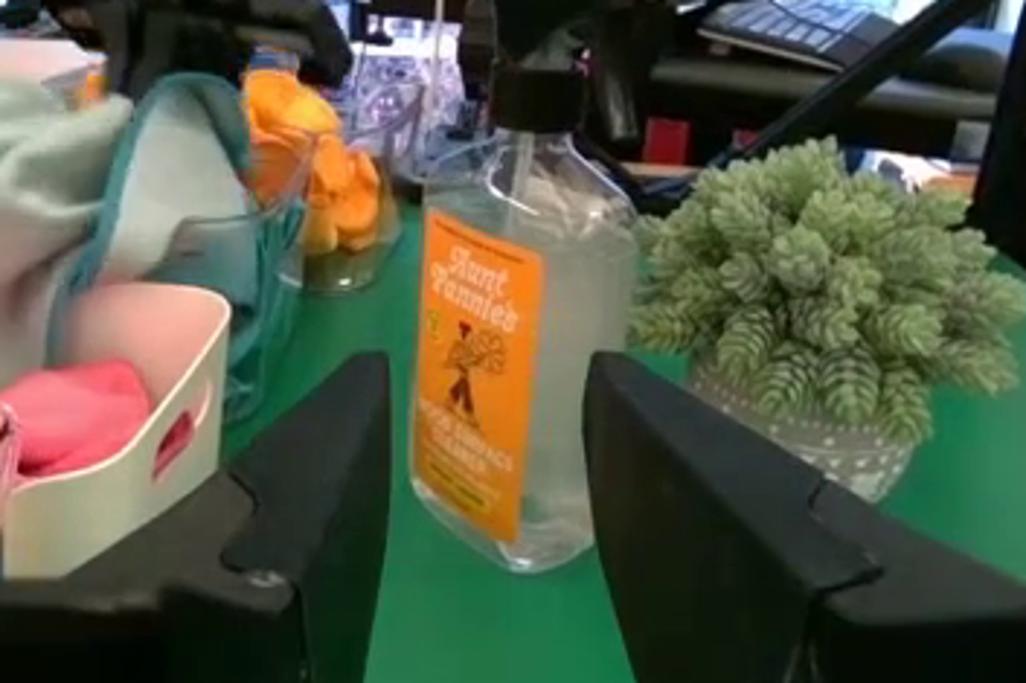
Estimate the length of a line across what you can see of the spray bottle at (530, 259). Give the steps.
Real size ≈ 7.5 cm
Edge pixels: (425, 248), (633, 270)
Apparent size = √((633 - 425)² + (270 - 248)²) = 209 px
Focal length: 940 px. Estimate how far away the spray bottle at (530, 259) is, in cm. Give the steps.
Distance from the camera = focal length × real size / apparent size = 940 × 7.5 / 209 = 33.7 cm
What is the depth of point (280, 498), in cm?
7.0
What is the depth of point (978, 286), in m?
0.34
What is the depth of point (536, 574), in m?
0.35
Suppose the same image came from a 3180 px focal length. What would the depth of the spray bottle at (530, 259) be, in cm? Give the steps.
Distance from the camera = focal length × real size / apparent size = 3180 × 7.5 / 209 = 114.1 cm
